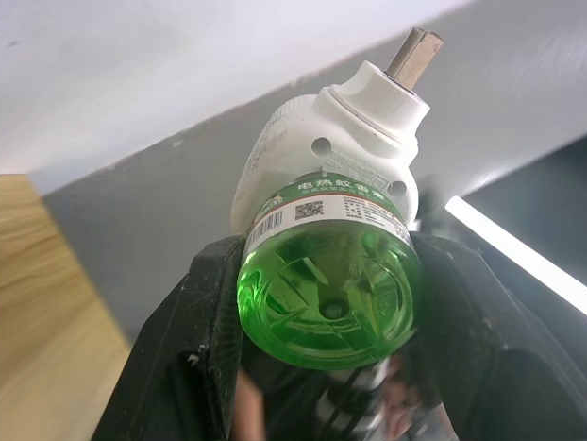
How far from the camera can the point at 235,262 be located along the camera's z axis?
0.084 metres

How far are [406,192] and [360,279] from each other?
34 mm

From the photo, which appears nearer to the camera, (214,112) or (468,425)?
(468,425)

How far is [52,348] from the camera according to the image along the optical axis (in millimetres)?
379

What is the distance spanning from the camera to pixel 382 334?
83 mm

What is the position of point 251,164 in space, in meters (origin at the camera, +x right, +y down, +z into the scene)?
(-0.012, -0.016, 0.110)

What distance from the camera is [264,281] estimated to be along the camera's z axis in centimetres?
7.8

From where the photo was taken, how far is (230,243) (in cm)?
9.0

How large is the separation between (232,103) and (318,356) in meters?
0.665

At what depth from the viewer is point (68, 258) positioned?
494mm

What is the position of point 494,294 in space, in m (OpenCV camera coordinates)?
(0.035, 0.013, 0.066)

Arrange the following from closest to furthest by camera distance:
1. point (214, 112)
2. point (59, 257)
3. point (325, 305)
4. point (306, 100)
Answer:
point (325, 305)
point (306, 100)
point (59, 257)
point (214, 112)

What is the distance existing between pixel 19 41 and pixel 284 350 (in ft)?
0.862

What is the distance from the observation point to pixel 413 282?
3.04 inches

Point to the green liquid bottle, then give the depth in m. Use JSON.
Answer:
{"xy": [327, 280], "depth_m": 0.079}

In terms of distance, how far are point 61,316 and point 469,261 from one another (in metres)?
0.465

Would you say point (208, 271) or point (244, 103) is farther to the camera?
point (244, 103)

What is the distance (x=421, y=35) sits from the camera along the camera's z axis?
101 mm
